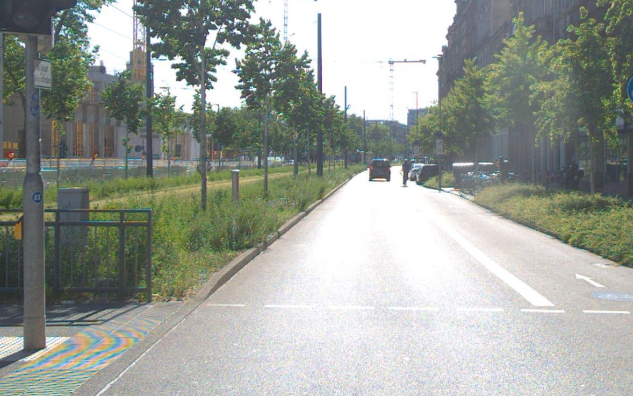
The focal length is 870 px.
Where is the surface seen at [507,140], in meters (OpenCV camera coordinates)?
(16.51, -4.75, 73.82)

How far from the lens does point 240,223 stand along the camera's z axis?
50.4 ft

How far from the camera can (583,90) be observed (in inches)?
1031

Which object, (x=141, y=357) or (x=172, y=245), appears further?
(x=172, y=245)

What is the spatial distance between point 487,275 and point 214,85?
7056 mm

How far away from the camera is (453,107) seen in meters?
56.4

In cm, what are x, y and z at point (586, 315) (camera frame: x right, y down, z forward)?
(284, 118, 899)

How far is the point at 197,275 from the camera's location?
36.5 ft

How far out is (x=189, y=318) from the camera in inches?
343

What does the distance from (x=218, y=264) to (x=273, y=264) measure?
114 cm

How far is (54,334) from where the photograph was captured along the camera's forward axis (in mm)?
7757

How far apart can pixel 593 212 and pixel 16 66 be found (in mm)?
52975

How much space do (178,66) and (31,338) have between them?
391 inches

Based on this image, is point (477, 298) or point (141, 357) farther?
point (477, 298)

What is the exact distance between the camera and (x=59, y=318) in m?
8.49

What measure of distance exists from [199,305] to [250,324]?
1078mm

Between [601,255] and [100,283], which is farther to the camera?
[601,255]

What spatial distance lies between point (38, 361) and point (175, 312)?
7.38 ft

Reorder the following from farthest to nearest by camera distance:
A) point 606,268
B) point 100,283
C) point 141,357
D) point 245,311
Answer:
point 606,268
point 100,283
point 245,311
point 141,357

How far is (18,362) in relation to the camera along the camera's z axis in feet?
22.5

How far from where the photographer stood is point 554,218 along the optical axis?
21546mm

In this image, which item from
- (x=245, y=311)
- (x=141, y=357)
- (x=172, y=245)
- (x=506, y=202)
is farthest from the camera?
(x=506, y=202)

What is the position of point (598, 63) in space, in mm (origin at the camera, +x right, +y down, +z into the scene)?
(8747, -3951, 26153)
